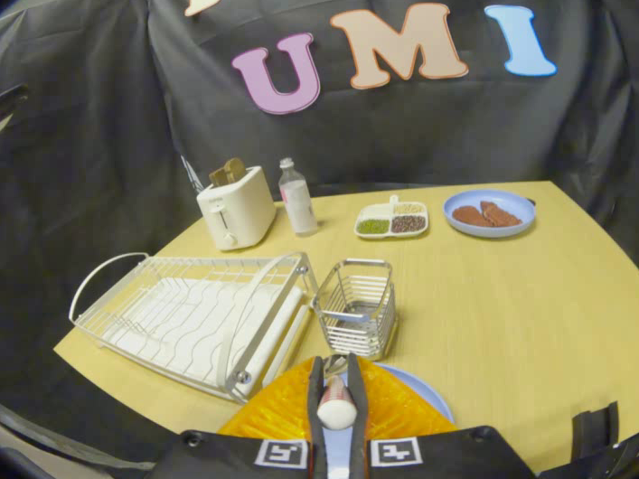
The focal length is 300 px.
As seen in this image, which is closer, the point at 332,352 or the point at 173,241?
the point at 332,352

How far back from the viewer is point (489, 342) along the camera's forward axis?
0.30 m

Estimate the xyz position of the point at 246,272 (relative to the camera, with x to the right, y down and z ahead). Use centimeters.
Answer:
(-15.0, 7.6, 58.9)

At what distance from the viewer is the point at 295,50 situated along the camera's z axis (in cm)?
74.8

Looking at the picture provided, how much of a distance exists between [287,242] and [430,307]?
1.255 ft

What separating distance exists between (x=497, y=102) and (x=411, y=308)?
69.4 cm

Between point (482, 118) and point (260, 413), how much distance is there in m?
0.88

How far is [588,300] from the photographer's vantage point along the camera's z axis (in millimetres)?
282

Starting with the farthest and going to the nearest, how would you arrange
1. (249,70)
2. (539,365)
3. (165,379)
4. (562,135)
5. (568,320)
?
(249,70) → (562,135) → (165,379) → (568,320) → (539,365)

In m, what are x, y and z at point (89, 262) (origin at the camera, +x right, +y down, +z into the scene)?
(-0.756, 0.080, 0.746)

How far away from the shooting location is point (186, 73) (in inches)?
34.52

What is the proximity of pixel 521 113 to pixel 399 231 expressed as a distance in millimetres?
554

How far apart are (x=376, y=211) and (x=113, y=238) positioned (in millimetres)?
858

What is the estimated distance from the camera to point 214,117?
0.96 metres

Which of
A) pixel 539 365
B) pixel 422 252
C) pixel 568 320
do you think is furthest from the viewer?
pixel 422 252

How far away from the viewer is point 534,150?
2.087ft

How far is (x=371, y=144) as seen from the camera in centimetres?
85.2

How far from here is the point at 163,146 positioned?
0.99 metres

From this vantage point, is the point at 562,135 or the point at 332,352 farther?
the point at 562,135

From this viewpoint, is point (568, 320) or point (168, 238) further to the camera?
point (168, 238)

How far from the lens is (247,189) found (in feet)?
2.18

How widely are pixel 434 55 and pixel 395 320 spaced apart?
2.577 feet

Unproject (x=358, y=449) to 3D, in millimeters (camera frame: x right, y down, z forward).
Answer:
(10, 68, 63)
